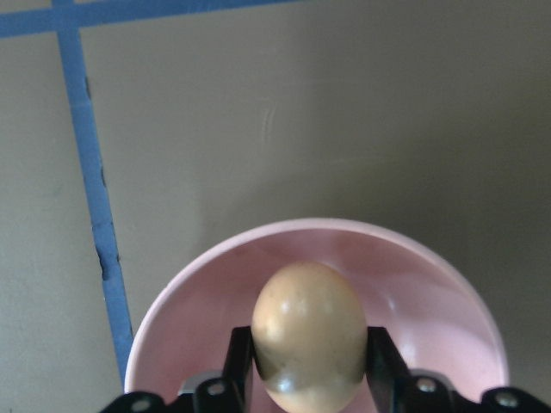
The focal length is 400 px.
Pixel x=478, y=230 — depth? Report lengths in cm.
18.4 centimetres
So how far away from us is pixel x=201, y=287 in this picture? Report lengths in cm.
15.3 centimetres
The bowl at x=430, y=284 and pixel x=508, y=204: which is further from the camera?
pixel x=508, y=204
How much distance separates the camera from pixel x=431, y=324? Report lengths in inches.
6.3 inches
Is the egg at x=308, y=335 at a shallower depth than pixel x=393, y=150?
yes
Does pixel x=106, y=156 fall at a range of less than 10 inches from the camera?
yes
